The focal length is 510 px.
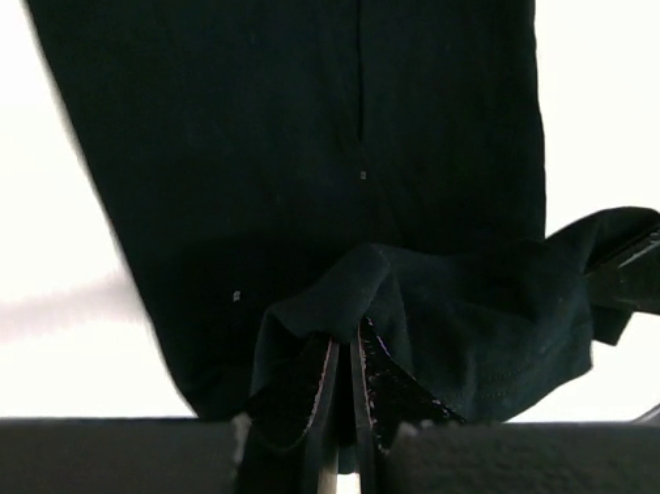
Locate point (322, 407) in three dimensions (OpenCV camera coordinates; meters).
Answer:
(-0.002, 0.027, 0.087)

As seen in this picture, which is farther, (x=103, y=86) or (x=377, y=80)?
(x=377, y=80)

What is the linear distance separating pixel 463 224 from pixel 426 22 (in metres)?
0.102

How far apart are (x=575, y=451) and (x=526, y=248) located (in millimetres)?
185

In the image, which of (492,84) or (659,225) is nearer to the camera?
(659,225)

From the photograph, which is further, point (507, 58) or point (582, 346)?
point (507, 58)

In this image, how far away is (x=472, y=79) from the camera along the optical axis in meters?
0.274

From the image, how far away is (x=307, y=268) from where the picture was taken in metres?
0.242

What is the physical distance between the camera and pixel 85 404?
0.204 m

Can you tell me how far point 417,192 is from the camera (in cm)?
26.7

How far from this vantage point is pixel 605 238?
0.207 meters

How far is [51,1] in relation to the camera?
18.1 centimetres

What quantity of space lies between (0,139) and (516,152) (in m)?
0.246

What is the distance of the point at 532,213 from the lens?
0.311 metres

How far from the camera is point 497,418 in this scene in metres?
0.202

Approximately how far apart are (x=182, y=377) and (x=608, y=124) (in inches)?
12.18

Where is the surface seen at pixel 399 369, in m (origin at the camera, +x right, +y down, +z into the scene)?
(0.013, 0.025, 0.106)

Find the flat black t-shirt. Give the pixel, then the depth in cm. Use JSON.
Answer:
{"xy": [297, 103], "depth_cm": 22.9}
